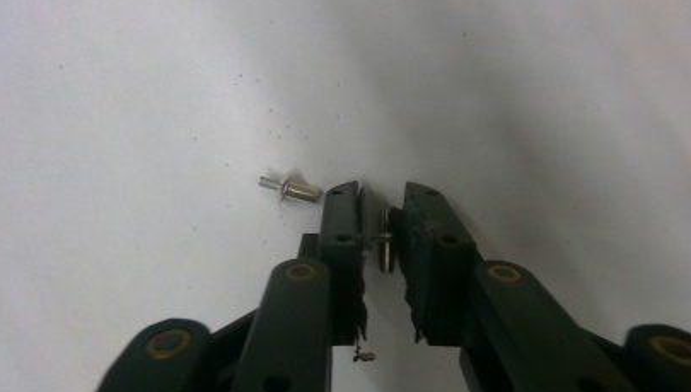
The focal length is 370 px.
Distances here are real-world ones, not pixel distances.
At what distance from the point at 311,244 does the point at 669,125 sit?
113 millimetres

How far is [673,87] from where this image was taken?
111 mm

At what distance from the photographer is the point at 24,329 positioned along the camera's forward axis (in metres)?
0.111

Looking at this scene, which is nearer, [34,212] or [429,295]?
[429,295]

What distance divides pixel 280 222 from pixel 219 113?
1.48 inches

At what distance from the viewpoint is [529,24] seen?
0.110 metres

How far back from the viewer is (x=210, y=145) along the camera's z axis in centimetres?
11.1

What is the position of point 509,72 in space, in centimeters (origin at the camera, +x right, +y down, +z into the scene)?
(4.9, -3.7, 11.1)

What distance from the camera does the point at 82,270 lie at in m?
0.111

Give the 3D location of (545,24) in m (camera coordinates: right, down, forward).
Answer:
(0.060, -0.051, 0.110)

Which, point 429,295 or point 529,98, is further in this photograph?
point 529,98

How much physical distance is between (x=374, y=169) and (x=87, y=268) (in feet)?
0.302

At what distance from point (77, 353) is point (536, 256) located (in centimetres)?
14.3

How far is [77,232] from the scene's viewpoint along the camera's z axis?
0.111m

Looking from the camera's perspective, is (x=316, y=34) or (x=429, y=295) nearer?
(x=429, y=295)

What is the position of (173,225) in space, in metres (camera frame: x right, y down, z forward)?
(-0.052, 0.009, 0.111)

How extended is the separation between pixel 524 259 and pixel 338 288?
0.068 m

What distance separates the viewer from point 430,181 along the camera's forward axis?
0.112 metres

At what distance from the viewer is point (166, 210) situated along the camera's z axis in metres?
0.111

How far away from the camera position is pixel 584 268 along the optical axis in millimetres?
112

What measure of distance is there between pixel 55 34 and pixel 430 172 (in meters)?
0.120
